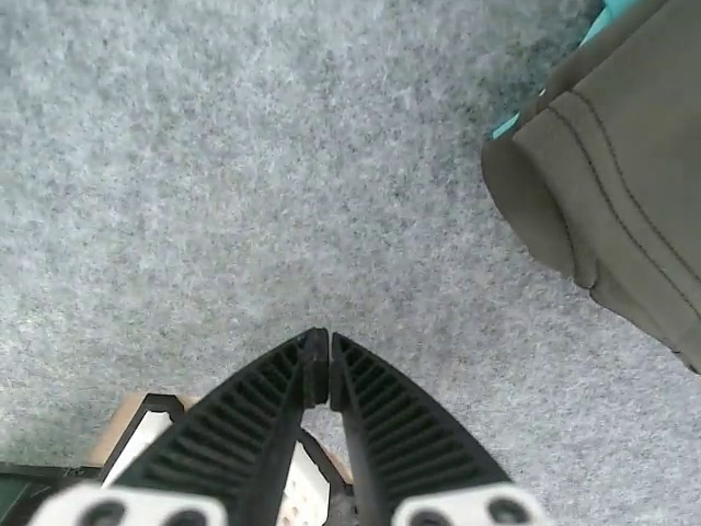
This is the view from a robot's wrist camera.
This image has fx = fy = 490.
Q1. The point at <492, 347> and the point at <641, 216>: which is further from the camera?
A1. That would be the point at <492, 347>.

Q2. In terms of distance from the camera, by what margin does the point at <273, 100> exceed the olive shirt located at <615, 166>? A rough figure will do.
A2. Around 4 cm deeper.

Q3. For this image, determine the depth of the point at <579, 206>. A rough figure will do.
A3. Depth: 14 cm.

